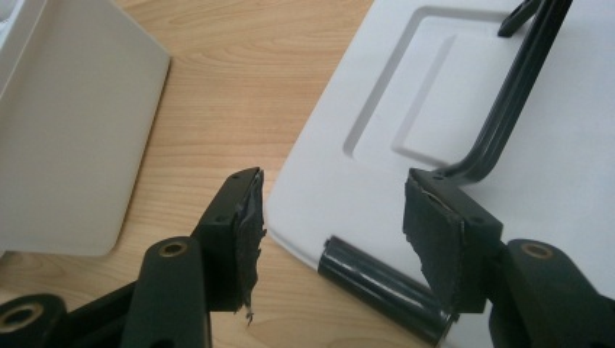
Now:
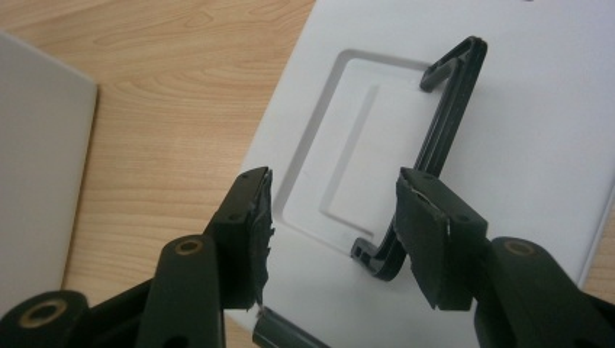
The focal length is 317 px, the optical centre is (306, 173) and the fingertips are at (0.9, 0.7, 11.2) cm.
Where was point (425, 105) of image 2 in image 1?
[504, 49]
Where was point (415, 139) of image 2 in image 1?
[494, 81]
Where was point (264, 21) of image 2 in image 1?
out of view
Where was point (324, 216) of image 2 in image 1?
[396, 153]
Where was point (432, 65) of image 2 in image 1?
[512, 12]
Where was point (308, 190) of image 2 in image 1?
[379, 132]
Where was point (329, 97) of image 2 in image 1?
[404, 50]
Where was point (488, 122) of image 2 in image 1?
[575, 59]
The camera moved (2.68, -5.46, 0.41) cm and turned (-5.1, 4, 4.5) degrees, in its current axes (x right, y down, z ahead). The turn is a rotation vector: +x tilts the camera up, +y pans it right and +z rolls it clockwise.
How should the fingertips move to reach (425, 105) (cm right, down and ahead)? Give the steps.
Same point in image 1: (504, 49)
Lens distortion: small
Without the rotation = (504, 49) rotated by (5.1, -4, -4.5) degrees = (471, 6)
Disparity in y = 6 − 105 = -99 px
Pixels from centre = 6 − 173 = -167 px
Depth = (focal length × move down − pixels from centre × move ahead) ÷ disparity = (317 × (-5.46) − (-167) × 0.41) ÷ (-99) = (-1730.82 − (-68.47)) ÷ (-99) = -1662.35 ÷ (-99) = 16.8 cm
Right of the camera = (x − centre x) × depth ÷ focal length = (425 − 306) × 16.8 ÷ 317 = 6.3 cm
Down from the camera = (y − centre y) × depth ÷ focal length = (105 − 173) × 16.8 ÷ 317 = -3.6 cm
Offset = (right, down, depth) − fingertips = (6.3, -3.6, 16.8) − (0.9, 0.7, 11.2) = (5.4, -4.3, 5.6) cm
Is that point where the fingertips would close? no
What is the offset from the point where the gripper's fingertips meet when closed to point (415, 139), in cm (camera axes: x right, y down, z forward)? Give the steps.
Same point in image 1: (494, 81)
Lens distortion: small
Without the rotation = (494, 81) rotated by (5.1, -4, -4.5) degrees = (462, 40)
Disparity in y = 40 − 139 = -99 px
Pixels from centre = 40 − 173 = -133 px
Depth = (focal length × move down − pixels from centre × move ahead) ÷ disparity = (317 × (-5.46) − (-133) × 0.41) ÷ (-99) = (-1730.82 − (-54.53)) ÷ (-99) = -1676.29 ÷ (-99) = 16.9 cm
Right of the camera = (x − centre x) × depth ÷ focal length = (415 − 306) × 16.9 ÷ 317 = 5.8 cm
Down from the camera = (y − centre y) × depth ÷ focal length = (139 − 173) × 16.9 ÷ 317 = -1.8 cm
Offset = (right, down, depth) − fingertips = (5.8, -1.8, 16.9) − (0.9, 0.7, 11.2) = (4.9, -2.5, 5.7) cm
Is that point where the fingertips would close? no
